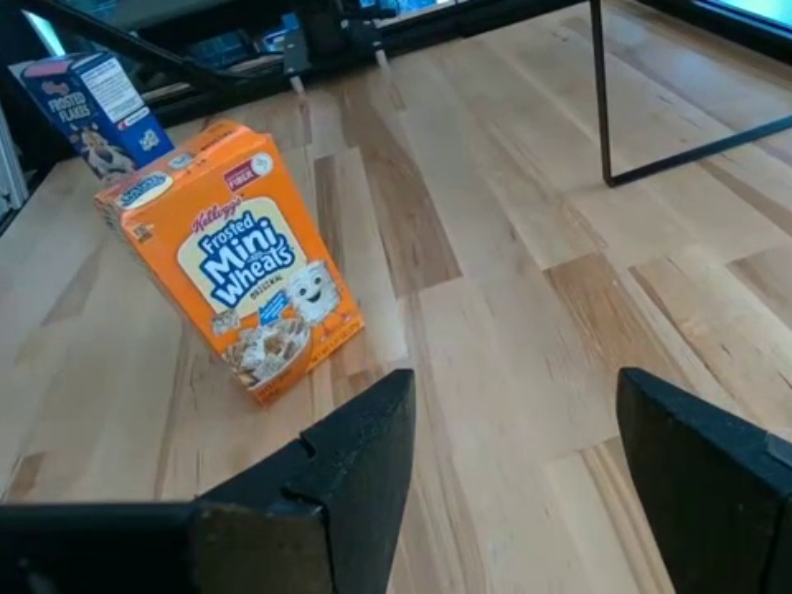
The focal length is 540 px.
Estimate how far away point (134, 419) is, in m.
0.300
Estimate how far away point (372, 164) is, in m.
0.470
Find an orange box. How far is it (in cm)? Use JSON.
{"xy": [207, 213], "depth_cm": 23.0}
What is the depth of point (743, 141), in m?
0.378
